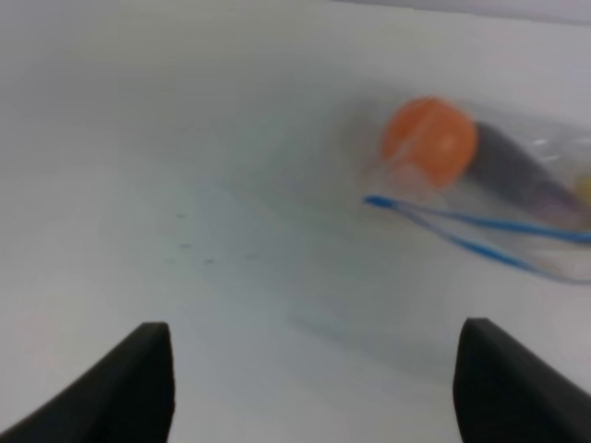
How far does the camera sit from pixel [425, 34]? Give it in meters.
0.610 m.

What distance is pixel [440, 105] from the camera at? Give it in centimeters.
52.2 cm.

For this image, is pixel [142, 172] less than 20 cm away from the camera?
No.

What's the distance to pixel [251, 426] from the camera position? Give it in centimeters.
41.1 cm.

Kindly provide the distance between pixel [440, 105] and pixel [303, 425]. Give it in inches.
12.1 in.

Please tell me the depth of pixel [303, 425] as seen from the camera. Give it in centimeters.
41.4 cm.

